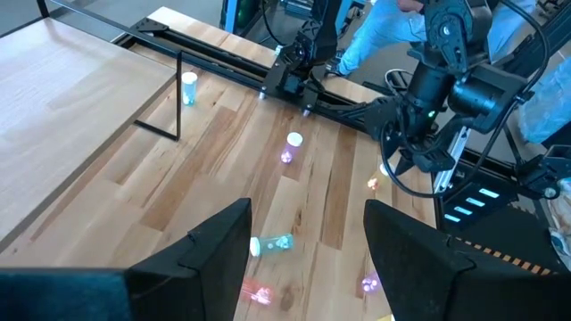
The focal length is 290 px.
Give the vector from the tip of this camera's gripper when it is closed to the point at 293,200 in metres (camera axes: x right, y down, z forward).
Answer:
(0.001, 0.045, 0.393)

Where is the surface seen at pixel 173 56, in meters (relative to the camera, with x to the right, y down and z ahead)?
(-0.252, -0.236, 0.637)

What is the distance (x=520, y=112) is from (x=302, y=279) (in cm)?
315.6

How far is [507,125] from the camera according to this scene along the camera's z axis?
269.4 cm

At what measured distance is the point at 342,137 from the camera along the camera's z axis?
2.083ft

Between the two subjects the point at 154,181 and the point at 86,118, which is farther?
the point at 154,181

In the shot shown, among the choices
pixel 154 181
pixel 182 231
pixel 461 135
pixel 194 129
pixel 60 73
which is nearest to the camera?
pixel 60 73

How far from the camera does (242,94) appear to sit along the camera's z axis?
0.634 meters

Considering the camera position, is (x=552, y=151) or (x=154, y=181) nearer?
(x=154, y=181)

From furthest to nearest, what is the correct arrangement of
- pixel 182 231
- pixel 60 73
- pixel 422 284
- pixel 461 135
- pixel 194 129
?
1. pixel 461 135
2. pixel 194 129
3. pixel 182 231
4. pixel 60 73
5. pixel 422 284

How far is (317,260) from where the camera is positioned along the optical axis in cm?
44.6

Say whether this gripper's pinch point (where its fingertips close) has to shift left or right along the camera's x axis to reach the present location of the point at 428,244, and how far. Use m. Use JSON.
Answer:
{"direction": "right", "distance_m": 0.025}

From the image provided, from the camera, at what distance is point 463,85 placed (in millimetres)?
392

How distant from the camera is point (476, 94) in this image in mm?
386

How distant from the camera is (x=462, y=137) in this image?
59.2cm

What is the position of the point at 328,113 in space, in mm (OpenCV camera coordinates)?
(93, -111, 652)

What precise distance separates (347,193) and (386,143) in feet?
0.403

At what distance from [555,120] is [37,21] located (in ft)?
10.081

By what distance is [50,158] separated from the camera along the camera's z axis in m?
0.278

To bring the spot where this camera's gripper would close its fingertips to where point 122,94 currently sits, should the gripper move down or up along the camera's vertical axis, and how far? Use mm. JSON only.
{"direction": "up", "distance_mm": 103}

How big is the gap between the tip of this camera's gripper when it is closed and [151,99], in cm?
32.7

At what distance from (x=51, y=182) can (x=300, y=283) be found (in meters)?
0.323

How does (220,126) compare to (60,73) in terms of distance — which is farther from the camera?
(220,126)

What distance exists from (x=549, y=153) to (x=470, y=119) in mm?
366

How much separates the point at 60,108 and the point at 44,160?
0.072 meters

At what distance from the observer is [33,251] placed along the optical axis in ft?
1.158

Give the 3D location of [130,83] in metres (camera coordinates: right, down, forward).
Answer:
(-0.199, -0.101, 0.365)
